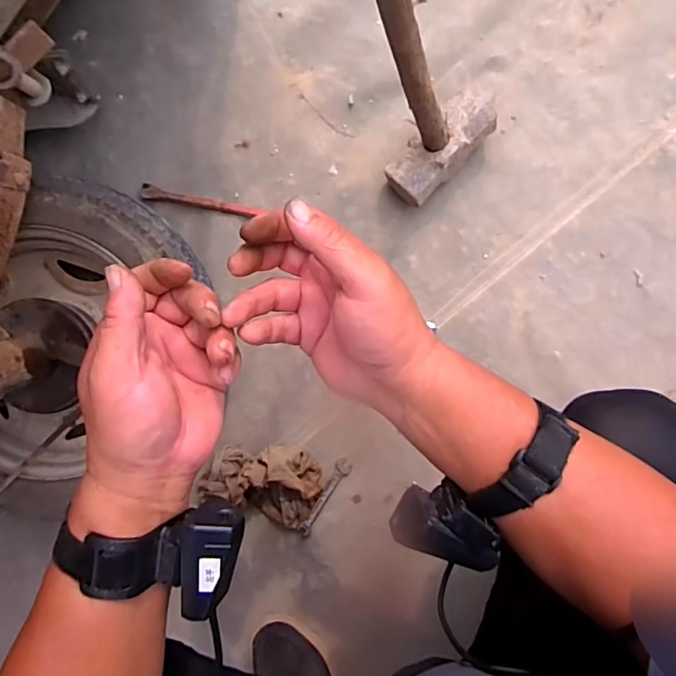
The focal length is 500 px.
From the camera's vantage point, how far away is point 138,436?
270 millimetres

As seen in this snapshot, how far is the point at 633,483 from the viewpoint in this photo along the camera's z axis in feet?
0.919

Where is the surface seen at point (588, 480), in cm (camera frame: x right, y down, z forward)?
(14.2, 8.1, 28.1)

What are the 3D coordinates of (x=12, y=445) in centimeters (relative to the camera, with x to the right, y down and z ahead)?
(-44.7, 14.8, 68.2)

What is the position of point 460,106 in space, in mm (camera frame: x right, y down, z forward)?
(152, -289, 619)

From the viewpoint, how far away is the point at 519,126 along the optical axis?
0.673m

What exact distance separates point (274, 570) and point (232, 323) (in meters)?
0.519

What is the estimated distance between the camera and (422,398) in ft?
0.945

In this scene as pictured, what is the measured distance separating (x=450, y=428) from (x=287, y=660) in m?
0.536

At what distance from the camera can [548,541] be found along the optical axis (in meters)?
0.284

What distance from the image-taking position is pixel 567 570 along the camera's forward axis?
0.923 feet

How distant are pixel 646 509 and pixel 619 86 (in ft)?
2.090

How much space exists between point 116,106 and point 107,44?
8.8cm

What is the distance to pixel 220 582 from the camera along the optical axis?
0.298 m

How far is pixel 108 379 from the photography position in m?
0.261

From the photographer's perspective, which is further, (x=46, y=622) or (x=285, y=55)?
(x=285, y=55)

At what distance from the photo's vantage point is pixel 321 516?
27.30 inches

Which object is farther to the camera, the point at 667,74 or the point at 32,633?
the point at 667,74

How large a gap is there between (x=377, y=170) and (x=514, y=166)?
18.7cm

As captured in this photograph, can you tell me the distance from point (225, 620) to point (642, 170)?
84.8 centimetres

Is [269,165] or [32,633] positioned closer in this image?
[32,633]
